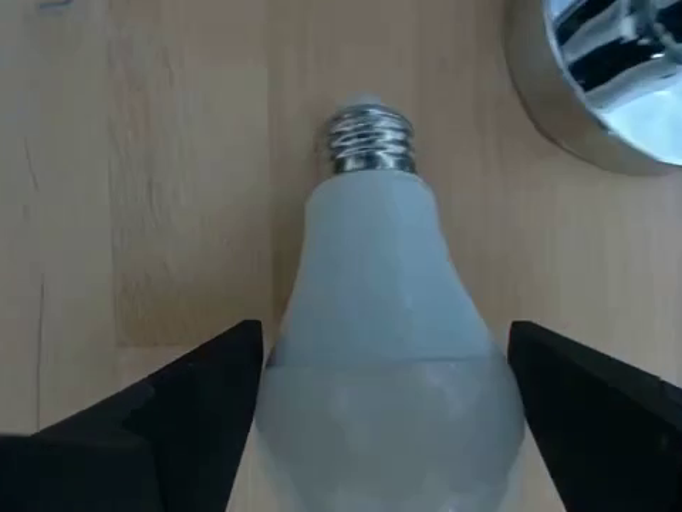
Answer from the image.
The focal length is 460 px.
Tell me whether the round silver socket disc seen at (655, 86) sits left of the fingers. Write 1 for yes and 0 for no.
0
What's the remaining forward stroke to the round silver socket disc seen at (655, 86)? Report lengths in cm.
Roughly 3.5 cm ahead of the tips.
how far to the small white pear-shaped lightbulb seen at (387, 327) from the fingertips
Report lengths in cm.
It measures 2.2 cm.
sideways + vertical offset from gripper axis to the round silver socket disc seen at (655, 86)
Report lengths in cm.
Move 7.4 cm to the right and 5.6 cm up.
